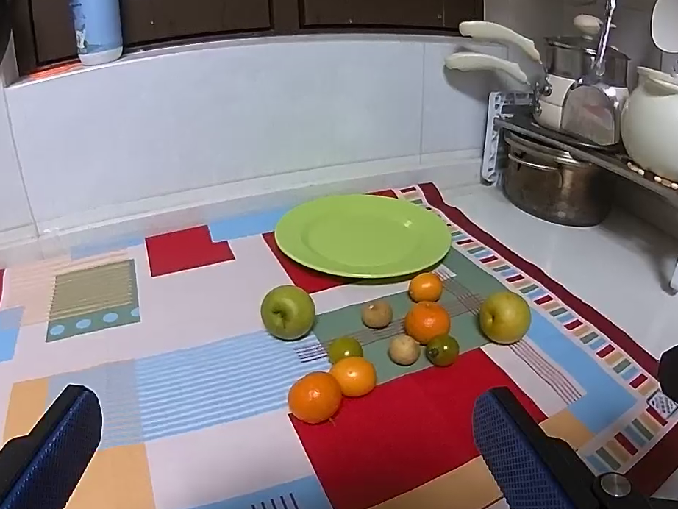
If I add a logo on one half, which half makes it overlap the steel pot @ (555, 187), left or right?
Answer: Right
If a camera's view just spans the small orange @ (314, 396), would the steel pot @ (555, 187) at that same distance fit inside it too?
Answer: No
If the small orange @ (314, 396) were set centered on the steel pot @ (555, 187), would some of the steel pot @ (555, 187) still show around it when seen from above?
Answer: Yes
